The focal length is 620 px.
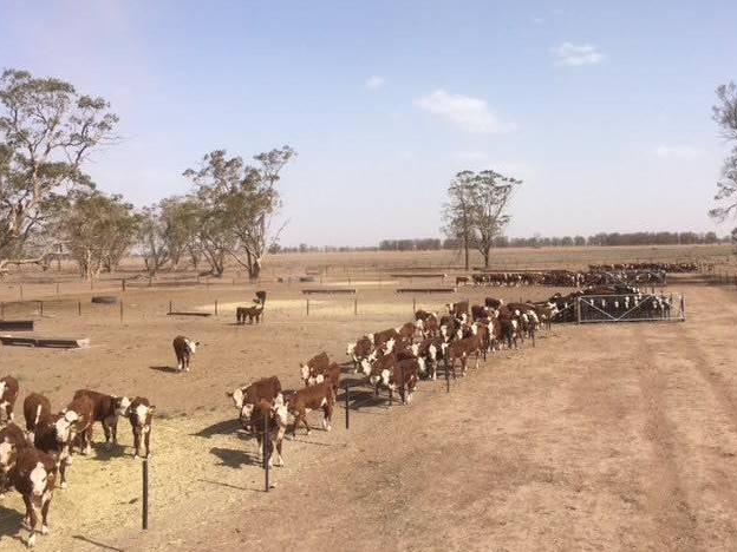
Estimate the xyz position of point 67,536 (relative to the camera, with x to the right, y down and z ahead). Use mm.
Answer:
(-4158, 3604, 8536)

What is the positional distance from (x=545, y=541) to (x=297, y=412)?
5899 millimetres

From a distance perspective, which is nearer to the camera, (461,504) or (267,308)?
(461,504)

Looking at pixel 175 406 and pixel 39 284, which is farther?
pixel 39 284

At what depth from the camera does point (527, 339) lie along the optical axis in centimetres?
2509

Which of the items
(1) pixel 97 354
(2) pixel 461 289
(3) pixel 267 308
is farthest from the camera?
(2) pixel 461 289

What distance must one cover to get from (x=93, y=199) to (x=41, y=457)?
37064mm

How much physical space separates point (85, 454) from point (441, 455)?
6566mm

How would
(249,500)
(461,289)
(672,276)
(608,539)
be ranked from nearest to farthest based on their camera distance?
(608,539) → (249,500) → (461,289) → (672,276)

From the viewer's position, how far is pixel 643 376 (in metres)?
17.1

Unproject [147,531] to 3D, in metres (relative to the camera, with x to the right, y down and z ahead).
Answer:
(-3.11, 3.59, 8.65)

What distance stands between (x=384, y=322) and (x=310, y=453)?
17522 mm

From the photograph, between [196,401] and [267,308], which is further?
[267,308]

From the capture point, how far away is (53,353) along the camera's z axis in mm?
22070

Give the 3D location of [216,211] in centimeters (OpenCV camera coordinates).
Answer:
(-1604, -680, 6514)

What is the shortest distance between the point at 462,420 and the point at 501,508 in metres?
4.57

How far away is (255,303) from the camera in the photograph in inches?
1314

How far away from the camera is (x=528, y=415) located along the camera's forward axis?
13811 mm

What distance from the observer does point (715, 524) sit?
8.32 metres

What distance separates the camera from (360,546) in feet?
26.7

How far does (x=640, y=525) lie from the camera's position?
8372 millimetres

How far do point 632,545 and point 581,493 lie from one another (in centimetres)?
161

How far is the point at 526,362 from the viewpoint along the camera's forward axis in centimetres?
2002
